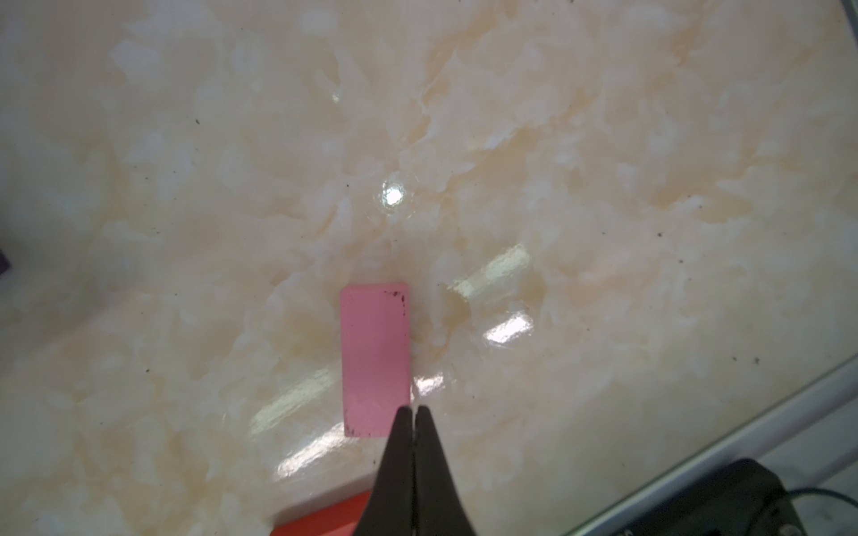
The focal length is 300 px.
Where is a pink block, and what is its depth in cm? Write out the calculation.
Location: (373, 306)
Edge pixels: (342, 361), (409, 359)
Apparent size = √((409 − 342)² + (361 − 359)²) = 67 px
Actual size ≈ 2.9 cm
Depth = focal length × actual size / apparent size = 300 × 2.9 / 67 = 13.0 cm
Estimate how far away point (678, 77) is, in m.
0.14
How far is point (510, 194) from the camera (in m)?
0.14
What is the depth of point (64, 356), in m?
0.14
